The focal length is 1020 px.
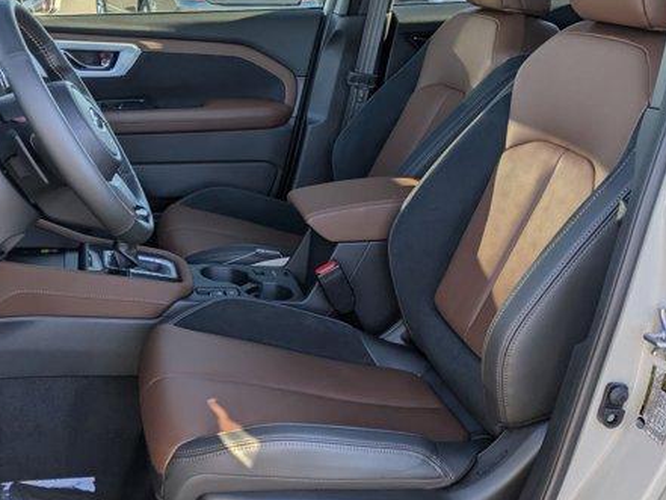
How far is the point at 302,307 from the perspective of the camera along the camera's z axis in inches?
89.5

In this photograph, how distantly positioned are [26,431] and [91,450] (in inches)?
5.3

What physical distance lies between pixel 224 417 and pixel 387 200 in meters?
0.80

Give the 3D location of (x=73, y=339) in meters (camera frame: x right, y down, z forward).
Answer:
(-0.50, 0.17, 1.98)

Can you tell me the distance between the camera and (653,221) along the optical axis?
130cm

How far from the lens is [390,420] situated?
5.75 feet

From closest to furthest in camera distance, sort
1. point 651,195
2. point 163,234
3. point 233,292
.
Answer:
point 651,195 → point 233,292 → point 163,234

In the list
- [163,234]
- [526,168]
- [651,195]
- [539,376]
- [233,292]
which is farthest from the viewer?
[163,234]

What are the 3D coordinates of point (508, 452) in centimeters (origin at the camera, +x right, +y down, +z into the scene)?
(28, 32, 163)

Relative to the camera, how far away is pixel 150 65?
3.29 meters

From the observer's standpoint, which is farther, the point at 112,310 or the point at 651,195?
the point at 112,310

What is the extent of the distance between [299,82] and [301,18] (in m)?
0.21

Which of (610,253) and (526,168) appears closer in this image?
(610,253)

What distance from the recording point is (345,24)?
131 inches

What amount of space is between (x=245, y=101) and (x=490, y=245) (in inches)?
62.9

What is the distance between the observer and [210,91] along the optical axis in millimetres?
3370

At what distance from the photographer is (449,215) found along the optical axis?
2084mm

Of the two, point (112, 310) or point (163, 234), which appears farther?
point (163, 234)

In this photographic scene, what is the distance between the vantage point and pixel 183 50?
333 centimetres

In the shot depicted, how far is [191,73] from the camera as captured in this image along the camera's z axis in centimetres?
334

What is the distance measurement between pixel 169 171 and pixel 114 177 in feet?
4.83

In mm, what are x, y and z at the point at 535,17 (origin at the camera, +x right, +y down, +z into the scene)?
(504, -579, 2527)

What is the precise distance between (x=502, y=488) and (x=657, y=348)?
43 cm
